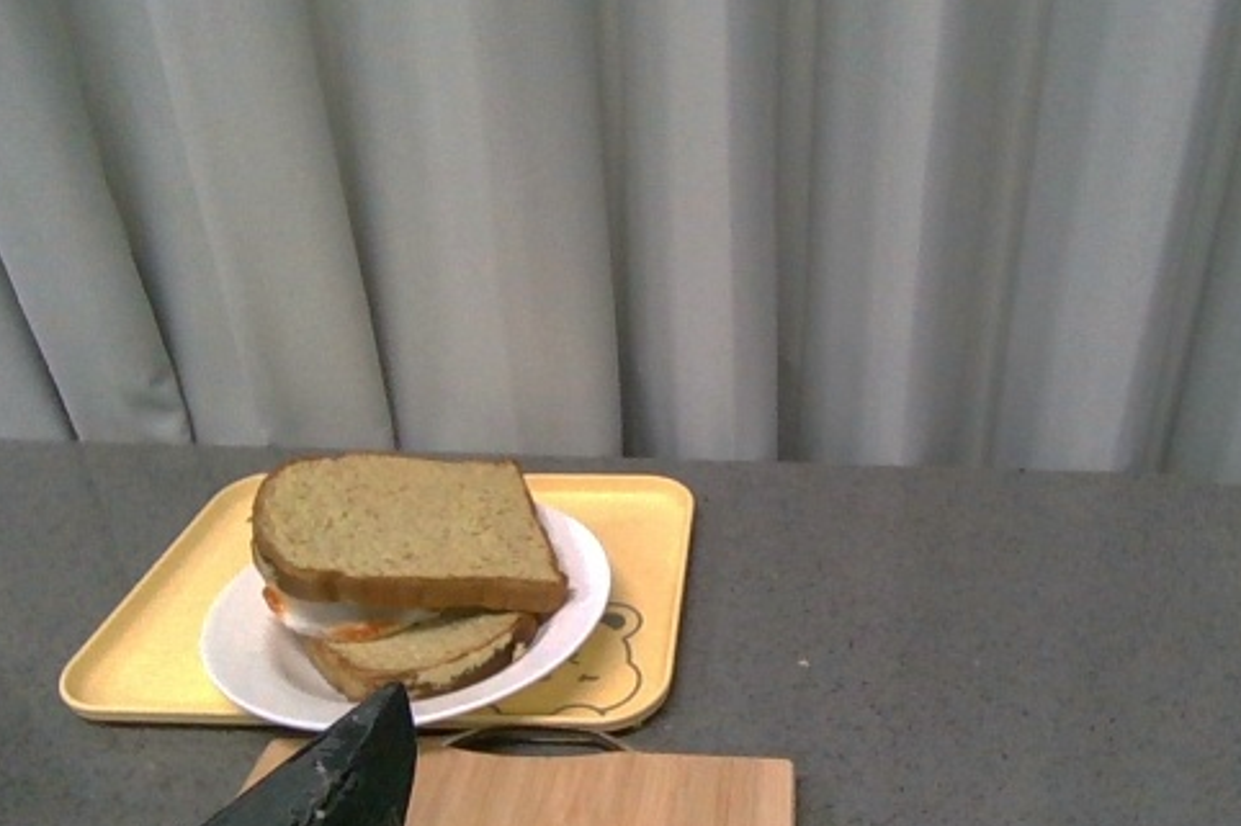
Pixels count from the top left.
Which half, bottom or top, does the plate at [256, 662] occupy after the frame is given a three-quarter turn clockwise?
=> Bottom
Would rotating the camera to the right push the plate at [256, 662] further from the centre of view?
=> Yes
